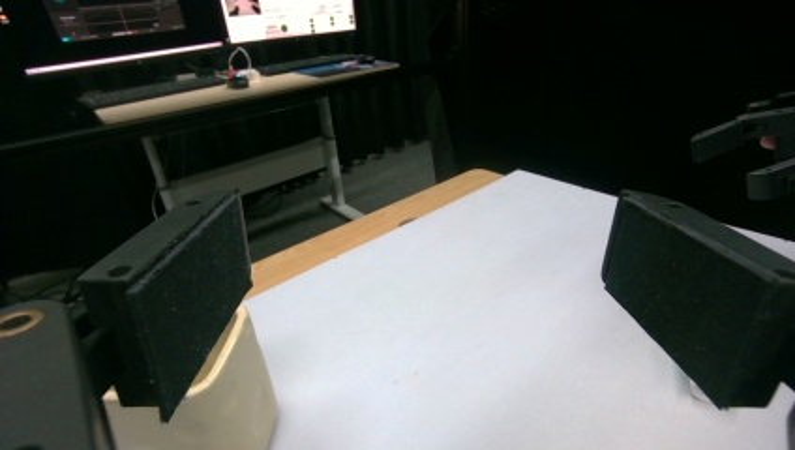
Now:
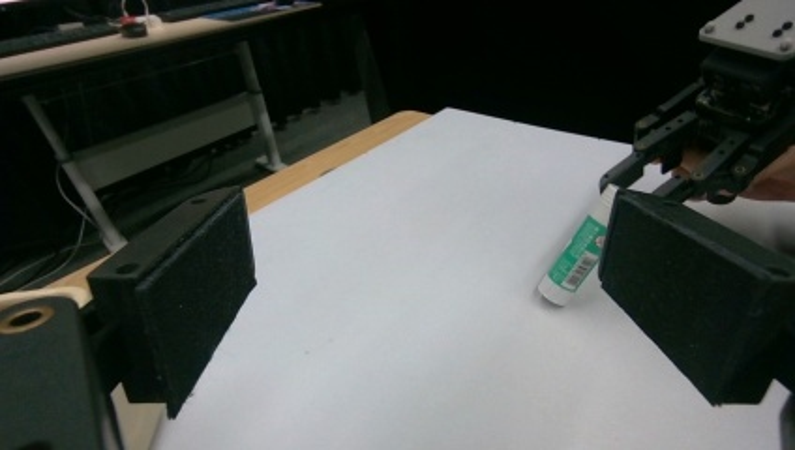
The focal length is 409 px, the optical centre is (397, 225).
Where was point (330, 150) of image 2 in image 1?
[408, 201]
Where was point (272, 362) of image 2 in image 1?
[364, 388]
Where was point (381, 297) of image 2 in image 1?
[460, 341]
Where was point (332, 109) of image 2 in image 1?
[396, 157]
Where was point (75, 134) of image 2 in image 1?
[172, 165]
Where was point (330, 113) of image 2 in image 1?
[394, 160]
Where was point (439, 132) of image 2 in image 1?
[512, 192]
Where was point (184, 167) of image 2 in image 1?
[257, 201]
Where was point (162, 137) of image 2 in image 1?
[244, 174]
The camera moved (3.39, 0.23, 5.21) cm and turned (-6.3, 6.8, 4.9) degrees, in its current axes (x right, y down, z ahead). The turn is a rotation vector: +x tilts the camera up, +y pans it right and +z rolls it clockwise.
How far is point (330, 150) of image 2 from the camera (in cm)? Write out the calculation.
In image 1: (408, 201)
Lens distortion: small
Without the rotation = (408, 201) rotated by (6.3, -6.8, -4.9) degrees = (355, 156)
Parallax in x = 355 - 330 = 25 px
Pixels from centre = 355 - 397 = -42 px
Depth = (focal length * move right - pixels from centre * move ahead) / parallax = (409 * 3.39 - (-42) * 5.21) / 25 = (1386.51 - (-218.82)) / 25 = 1605.33 / 25 = 64.2 cm
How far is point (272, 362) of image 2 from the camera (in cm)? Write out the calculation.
In image 1: (364, 388)
Lens distortion: small
Without the rotation = (364, 388) rotated by (6.3, -6.8, -4.9) degrees = (329, 344)
Parallax in x = 329 - 272 = 57 px
Pixels from centre = 329 - 397 = -68 px
Depth = (focal length * move right - pixels from centre * move ahead) / parallax = (409 * 3.39 - (-68) * 5.21) / 57 = (1386.51 - (-354.28)) / 57 = 1740.79 / 57 = 30.5 cm
